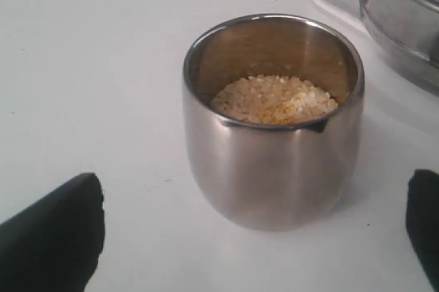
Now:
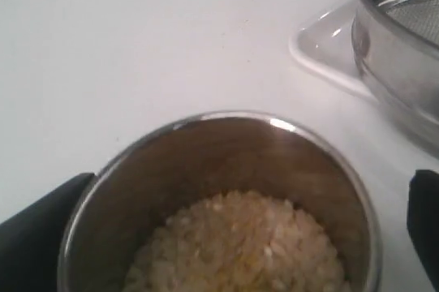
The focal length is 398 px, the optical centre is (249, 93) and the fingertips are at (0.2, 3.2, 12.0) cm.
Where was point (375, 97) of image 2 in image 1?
[369, 34]
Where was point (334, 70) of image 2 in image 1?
[342, 12]
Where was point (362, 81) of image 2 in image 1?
[361, 21]
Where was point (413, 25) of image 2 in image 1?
out of view
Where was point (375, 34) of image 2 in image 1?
out of view
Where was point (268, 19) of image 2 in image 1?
out of view
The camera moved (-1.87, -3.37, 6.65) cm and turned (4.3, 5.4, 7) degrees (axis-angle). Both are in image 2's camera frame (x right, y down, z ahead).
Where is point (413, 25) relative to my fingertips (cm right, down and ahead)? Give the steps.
Match in image 1: out of view, so can't triangulate
Depth by eye: about 27.2 cm
Right of the camera = (x - centre x) * depth / focal length = (413 - 249) * 27.2 / 398 = 11.2 cm
Down from the camera = (y - centre y) * depth / focal length = (25 - 93) * 27.2 / 398 = -4.6 cm
Offset = (right, down, depth) - fingertips = (11.2, -4.6, 27.2) - (0.2, 3.2, 12.0) = (11.0, -7.8, 15.2) cm
Between the fingers? no
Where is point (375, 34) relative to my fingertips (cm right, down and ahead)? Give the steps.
Match in image 1: out of view, so can't triangulate
Depth by eye: about 19.3 cm
Right of the camera = (x - centre x) * depth / focal length = (375 - 249) * 19.3 / 398 = 6.1 cm
Down from the camera = (y - centre y) * depth / focal length = (34 - 93) * 19.3 / 398 = -2.9 cm
Offset = (right, down, depth) - fingertips = (6.1, -2.9, 19.3) - (0.2, 3.2, 12.0) = (5.9, -6.1, 7.3) cm
Between the fingers? no
